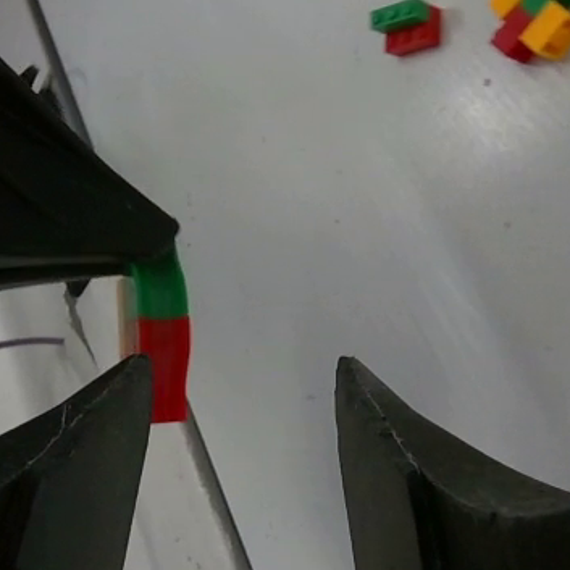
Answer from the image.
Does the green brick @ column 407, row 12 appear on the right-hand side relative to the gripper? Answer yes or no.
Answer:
yes
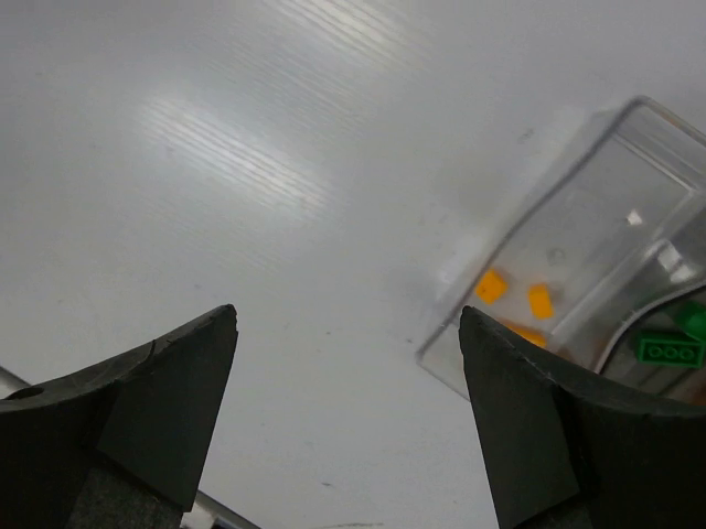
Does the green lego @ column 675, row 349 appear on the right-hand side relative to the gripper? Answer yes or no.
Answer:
yes
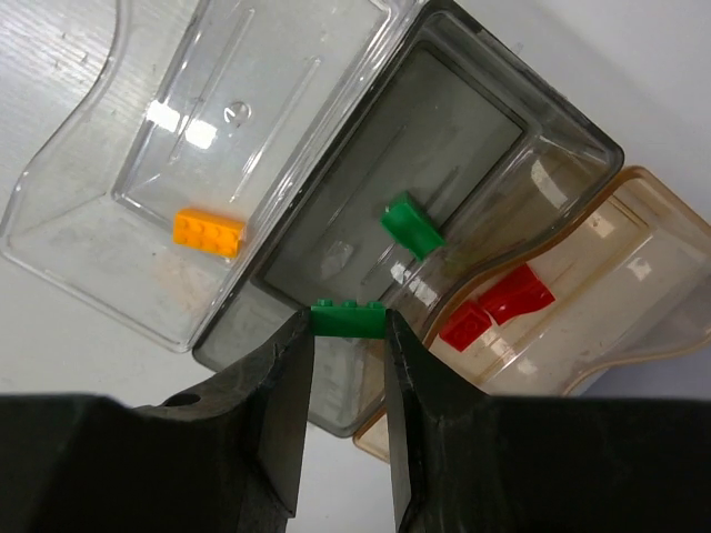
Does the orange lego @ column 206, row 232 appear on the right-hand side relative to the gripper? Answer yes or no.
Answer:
no
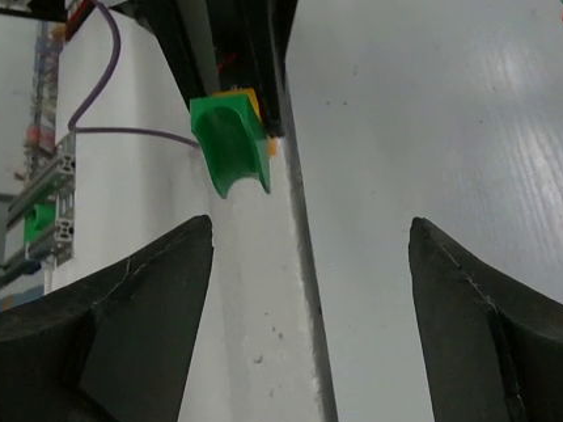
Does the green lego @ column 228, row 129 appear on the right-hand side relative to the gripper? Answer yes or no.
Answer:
no
